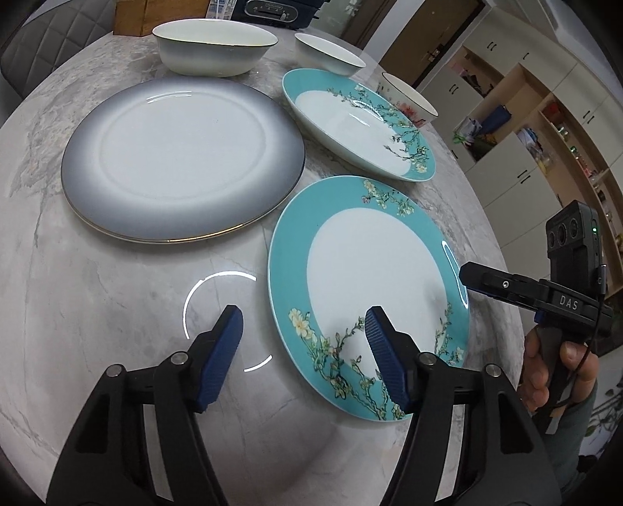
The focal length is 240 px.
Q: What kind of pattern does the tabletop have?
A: Grey marble-like veining
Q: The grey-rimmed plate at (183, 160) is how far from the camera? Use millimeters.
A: 152 mm
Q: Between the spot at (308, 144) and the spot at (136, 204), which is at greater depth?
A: the spot at (308, 144)
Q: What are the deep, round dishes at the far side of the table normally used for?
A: Holding food such as soup or rice
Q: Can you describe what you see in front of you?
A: I see a round, marble-patterned table set with plates and bowls, including turquoise-rimmed plates with flowers and a large grey-rimmed plate. My two gripper fingers with blue pads reach in from the bottom, and on the right a hand holds another black gripper device. Behind the table are pale cabinets and open shelves.
